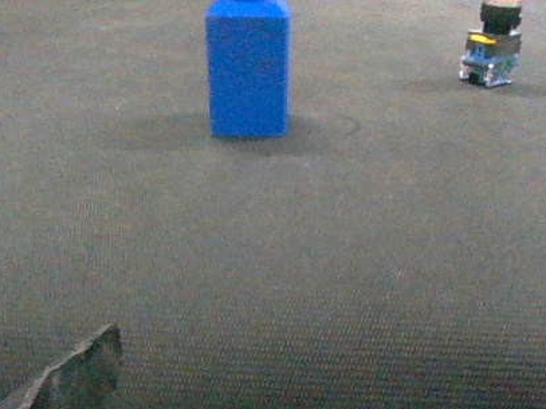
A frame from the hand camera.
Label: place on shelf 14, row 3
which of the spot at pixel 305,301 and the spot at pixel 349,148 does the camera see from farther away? the spot at pixel 349,148
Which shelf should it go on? Shelf 14
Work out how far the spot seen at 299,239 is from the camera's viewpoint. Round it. around 24 centimeters
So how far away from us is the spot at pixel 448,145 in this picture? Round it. around 33 centimeters
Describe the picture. A blue box-shaped object and a small multicoloured object stand on a dark grey textured surface, with a dark, jagged piece at the lower left edge.
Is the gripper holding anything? No, the gripper doesn't appear to be holding anything.
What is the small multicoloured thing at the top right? It looks like a small toy figure or stack of toy bricks, cut off at the top of the picture.
